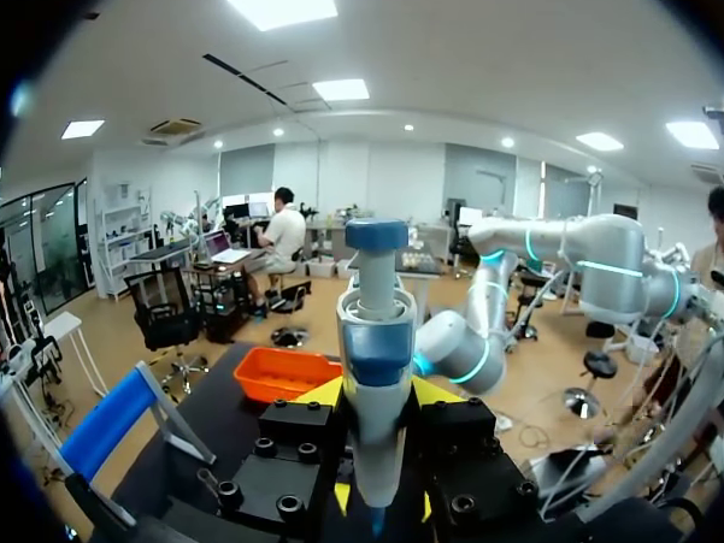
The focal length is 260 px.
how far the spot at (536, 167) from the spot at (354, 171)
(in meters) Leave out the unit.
4.10
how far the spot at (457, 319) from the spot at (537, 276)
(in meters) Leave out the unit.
2.18
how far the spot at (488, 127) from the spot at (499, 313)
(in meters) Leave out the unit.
3.83
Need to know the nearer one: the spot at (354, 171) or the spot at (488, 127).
spot at (488, 127)
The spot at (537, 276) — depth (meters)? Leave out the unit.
2.00
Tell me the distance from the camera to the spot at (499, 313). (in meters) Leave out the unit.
0.47
